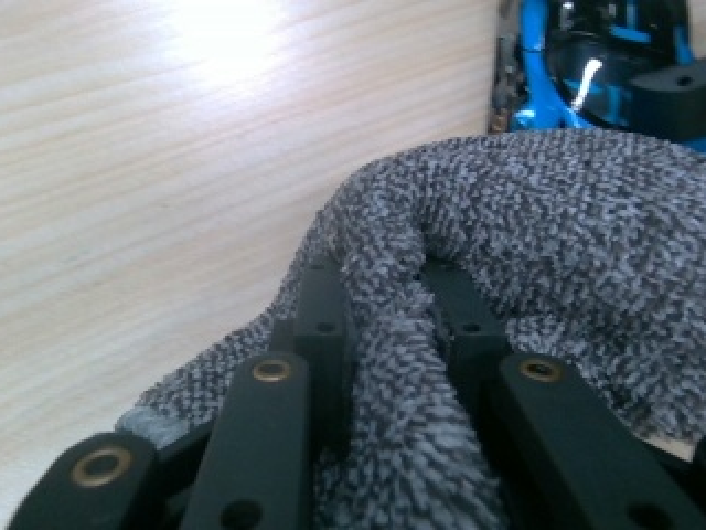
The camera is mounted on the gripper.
Please tell me the depth of the grey cloth at [572, 255] as seen from the camera. Measure in inches. Roughly is fine. roughly 4 inches
From where the camera sits, does the spot at [660, 91] lie nearer than the spot at [3, 91]? yes
Find the depth of the spot at [354, 504]. Measure in inches. Roughly is fine. roughly 3 inches
The spot at [334, 96] or the spot at [477, 301]: which one is nearer the camera? the spot at [477, 301]
I'd like to know the distance between the grey cloth at [572, 255] and the spot at [314, 43]. Measure in inches. Roughly is fine. roughly 6 inches
Judging from the image, how far is the spot at [354, 504] from the spot at [660, 91] (inches)? Roughly is fine. roughly 5 inches
